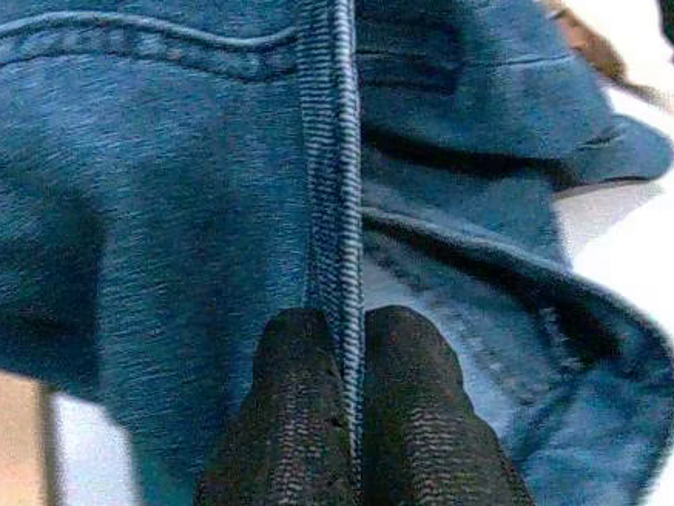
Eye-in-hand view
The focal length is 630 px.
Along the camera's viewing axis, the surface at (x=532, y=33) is 21.8 cm out.
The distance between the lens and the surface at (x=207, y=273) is 10.8 cm.
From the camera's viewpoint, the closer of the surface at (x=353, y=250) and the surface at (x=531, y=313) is the surface at (x=353, y=250).
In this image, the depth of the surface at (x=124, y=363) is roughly 10.3 cm.
